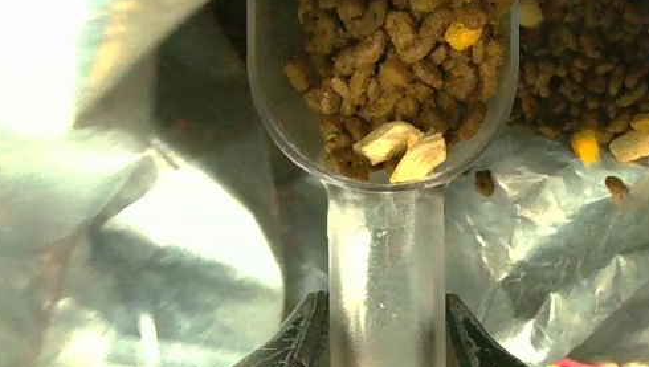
<question>How far does pixel column 488, row 359 lie from the point of view of this shot in meters?</question>
<answer>0.094 m.</answer>
<question>how far apart pixel column 351, row 105 and pixel column 413, row 341
In meters, please.</question>
<answer>0.047 m.</answer>
<question>Quick one: depth of pixel column 413, row 341 in meters?</question>
<answer>0.109 m.</answer>
<question>Distance of pixel column 351, row 105 from the lens in meters?</question>
<answer>0.111 m.</answer>
<question>How far off is pixel column 488, row 359 from pixel column 351, row 114 in meters?</question>
<answer>0.052 m.</answer>
<question>what depth is pixel column 351, row 114 at
In meters, please.</question>
<answer>0.112 m.</answer>
